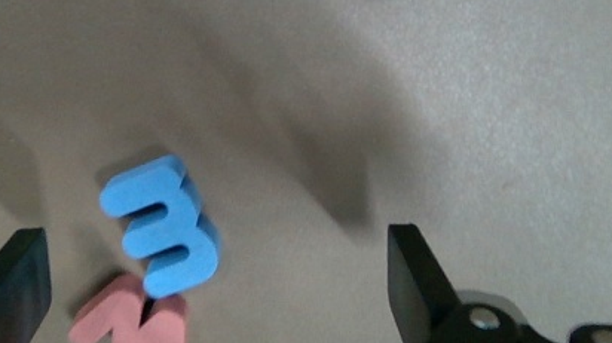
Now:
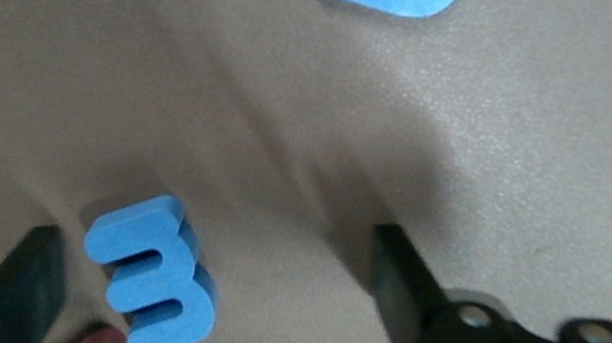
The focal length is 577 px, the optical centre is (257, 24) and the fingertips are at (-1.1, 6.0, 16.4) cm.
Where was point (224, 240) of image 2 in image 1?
[222, 191]
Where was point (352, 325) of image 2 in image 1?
[342, 262]
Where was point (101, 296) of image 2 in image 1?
[118, 247]
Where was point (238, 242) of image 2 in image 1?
[234, 193]
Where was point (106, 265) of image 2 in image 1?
[121, 218]
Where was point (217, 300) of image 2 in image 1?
[220, 244]
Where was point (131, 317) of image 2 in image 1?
[146, 261]
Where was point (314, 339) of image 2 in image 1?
[308, 276]
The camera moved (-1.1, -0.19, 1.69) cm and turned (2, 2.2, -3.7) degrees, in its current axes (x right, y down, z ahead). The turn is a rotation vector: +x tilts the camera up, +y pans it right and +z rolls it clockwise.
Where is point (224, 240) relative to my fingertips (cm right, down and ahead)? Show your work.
In image 1: (222, 191)
Lens distortion: small
Without the rotation = (222, 191) rotated by (-2, -2.2, 3.7) degrees = (188, 210)
Disparity in x = 188 − 224 = -36 px
Pixels from centre = 188 − 257 = -69 px
Depth = (focal length × move right − pixels from centre × move ahead) ÷ disparity = (577 × (-1.1) − (-69) × 1.69) ÷ (-36) = (-634.7 − (-116.61)) ÷ (-36) = -518.09 ÷ (-36) = 14.4 cm
Right of the camera = (x − centre x) × depth ÷ focal length = (224 − 257) × 14.4 ÷ 577 = -0.8 cm
Down from the camera = (y − centre y) × depth ÷ focal length = (240 − 24) × 14.4 ÷ 577 = 5.4 cm
From the fingertips = (right, down, depth) − fingertips = (-0.8, 5.4, 14.4) − (-1.1, 6.0, 16.4) = (0.3, -0.6, -2.0) cm
Would closing now pinch that exact spot? yes
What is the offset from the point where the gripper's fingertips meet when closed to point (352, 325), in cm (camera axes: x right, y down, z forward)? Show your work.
In image 1: (342, 262)
Lens distortion: small
Without the rotation = (342, 262) rotated by (-2, -2.2, 3.7) degrees = (304, 289)
Disparity in x = 304 − 352 = -48 px
Pixels from centre = 304 − 257 = 47 px
Depth = (focal length × move right − pixels from centre × move ahead) ÷ disparity = (577 × (-1.1) − 47 × 1.69) ÷ (-48) = (-634.7 − 79.43) ÷ (-48) = -714.13 ÷ (-48) = 14.9 cm
Right of the camera = (x − centre x) × depth ÷ focal length = (352 − 257) × 14.9 ÷ 577 = 2.5 cm
Down from the camera = (y − centre y) × depth ÷ focal length = (325 − 24) × 14.9 ÷ 577 = 7.8 cm
From the fingertips = (right, down, depth) − fingertips = (2.5, 7.8, 14.9) − (-1.1, 6.0, 16.4) = (3.6, 1.8, -1.5) cm
Would closing now pinch that exact spot? maybe
